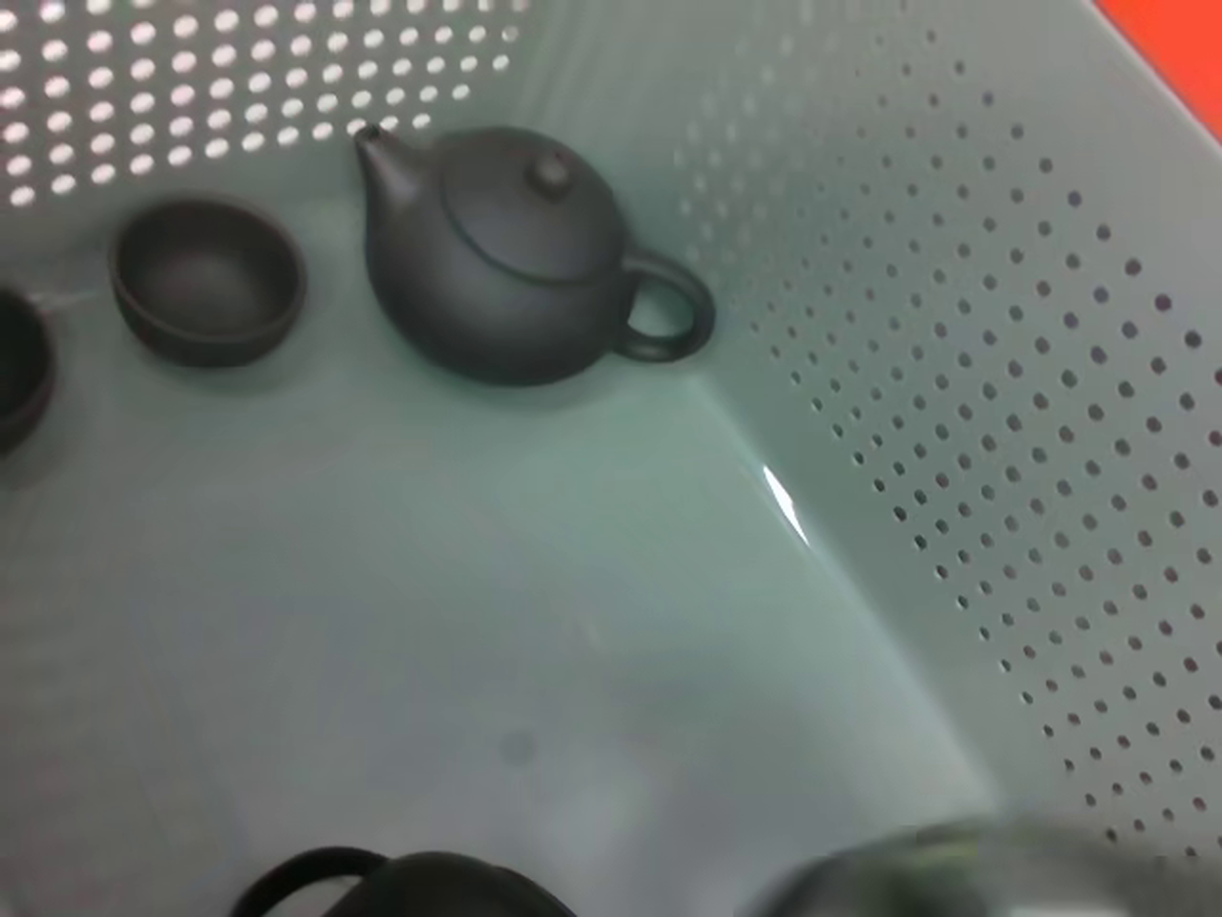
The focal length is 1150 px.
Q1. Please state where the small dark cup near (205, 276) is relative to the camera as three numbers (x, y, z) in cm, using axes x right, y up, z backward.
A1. (-11.1, 5.0, -30.8)

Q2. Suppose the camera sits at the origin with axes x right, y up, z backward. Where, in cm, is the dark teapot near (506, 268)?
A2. (-3.1, 5.3, -31.3)

